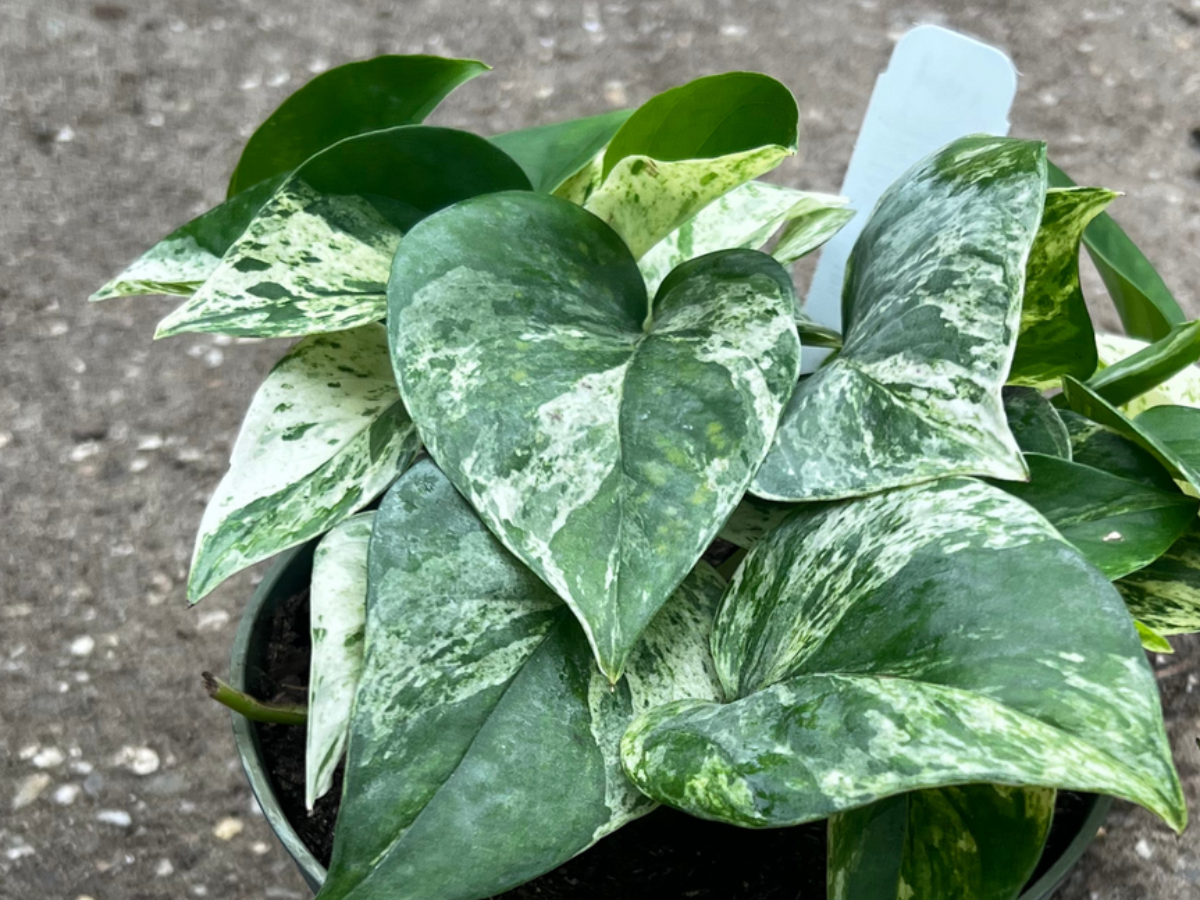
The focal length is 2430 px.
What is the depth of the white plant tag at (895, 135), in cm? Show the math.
Endpoints: (939, 26), (837, 329)
True span ~ 5.8 cm
Apparent span = sqrt((939 - 837)**2 + (329 - 26)**2) = 320 px
Distance = focal length * true span / apparent span = 2430 * 5.8 / 320 = 44.0 cm
